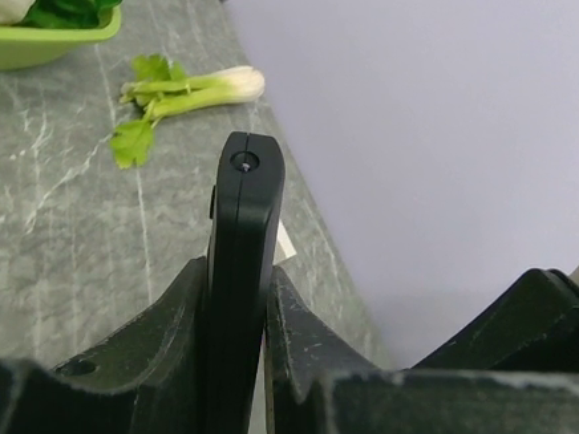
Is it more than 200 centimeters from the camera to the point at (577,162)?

no

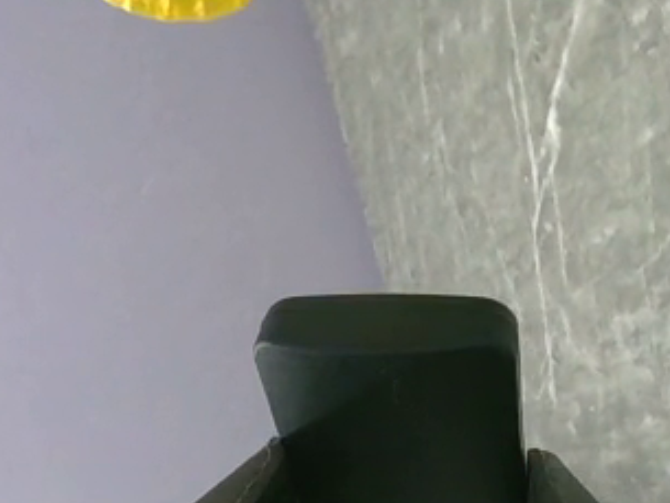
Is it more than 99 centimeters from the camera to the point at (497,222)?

no

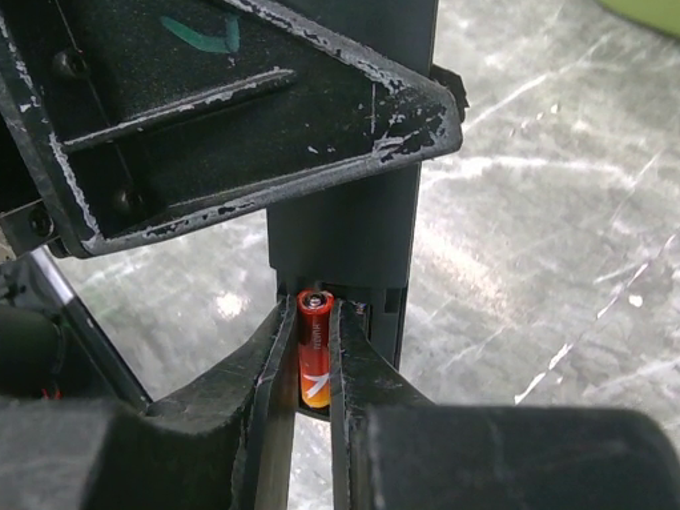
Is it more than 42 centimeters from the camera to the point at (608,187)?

no

